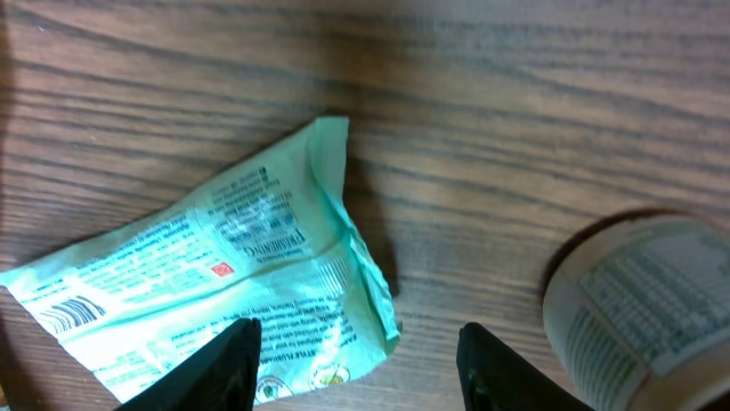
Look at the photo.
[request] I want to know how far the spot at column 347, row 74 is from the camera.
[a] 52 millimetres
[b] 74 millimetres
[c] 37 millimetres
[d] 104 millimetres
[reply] [d] 104 millimetres
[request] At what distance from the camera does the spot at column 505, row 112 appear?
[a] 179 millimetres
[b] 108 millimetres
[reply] [b] 108 millimetres
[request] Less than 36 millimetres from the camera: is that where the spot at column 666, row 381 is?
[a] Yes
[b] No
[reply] [b] No
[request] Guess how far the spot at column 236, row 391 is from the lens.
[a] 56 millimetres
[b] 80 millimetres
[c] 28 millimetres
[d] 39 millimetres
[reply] [b] 80 millimetres
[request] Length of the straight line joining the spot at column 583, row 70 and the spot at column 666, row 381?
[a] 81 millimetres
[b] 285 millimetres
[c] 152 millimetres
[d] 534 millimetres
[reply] [a] 81 millimetres
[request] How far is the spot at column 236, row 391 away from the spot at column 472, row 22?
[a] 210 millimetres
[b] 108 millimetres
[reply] [b] 108 millimetres
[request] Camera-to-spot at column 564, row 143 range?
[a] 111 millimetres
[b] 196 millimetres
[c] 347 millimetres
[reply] [a] 111 millimetres
